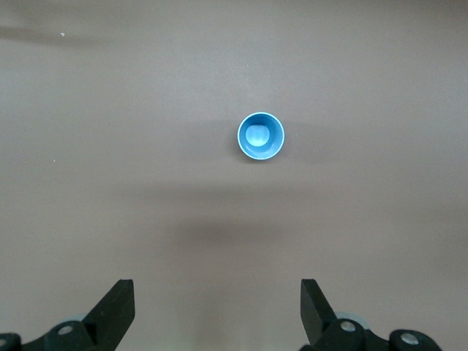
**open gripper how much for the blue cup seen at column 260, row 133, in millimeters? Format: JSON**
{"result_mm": 90}

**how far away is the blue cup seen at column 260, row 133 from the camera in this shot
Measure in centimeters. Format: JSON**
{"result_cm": 58.4}

